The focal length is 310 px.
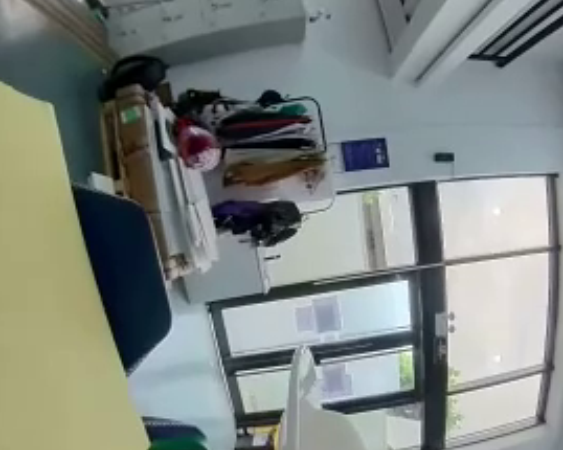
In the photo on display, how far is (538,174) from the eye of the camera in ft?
10.995

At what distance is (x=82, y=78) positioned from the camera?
1860mm

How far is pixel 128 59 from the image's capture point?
2222 millimetres

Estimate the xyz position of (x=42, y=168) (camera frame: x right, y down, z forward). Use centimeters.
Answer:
(-38.7, -11.2, 46.5)

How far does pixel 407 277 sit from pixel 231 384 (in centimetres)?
245.5

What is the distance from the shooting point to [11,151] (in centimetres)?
39.8

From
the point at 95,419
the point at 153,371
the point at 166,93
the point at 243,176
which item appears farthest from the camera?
the point at 166,93

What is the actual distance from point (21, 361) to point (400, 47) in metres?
3.443

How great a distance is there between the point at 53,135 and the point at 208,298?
8.557ft

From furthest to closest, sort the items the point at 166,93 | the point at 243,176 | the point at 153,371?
the point at 166,93 > the point at 243,176 > the point at 153,371

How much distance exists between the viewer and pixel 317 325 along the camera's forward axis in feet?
11.358

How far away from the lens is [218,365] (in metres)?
3.351

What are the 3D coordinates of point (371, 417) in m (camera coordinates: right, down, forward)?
(1.166, 2.382, 3.407)

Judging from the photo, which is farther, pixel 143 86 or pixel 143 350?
pixel 143 86

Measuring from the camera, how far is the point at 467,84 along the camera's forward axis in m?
3.188

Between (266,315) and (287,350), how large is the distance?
498 millimetres

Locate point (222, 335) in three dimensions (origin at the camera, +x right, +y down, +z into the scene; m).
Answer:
(-0.686, 1.260, 3.458)

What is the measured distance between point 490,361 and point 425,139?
113.72 inches

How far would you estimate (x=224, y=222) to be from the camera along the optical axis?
2.820m

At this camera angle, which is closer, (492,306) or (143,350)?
(143,350)

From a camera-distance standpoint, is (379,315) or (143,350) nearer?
(143,350)

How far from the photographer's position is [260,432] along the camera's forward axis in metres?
3.343

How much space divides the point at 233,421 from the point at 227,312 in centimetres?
142.7
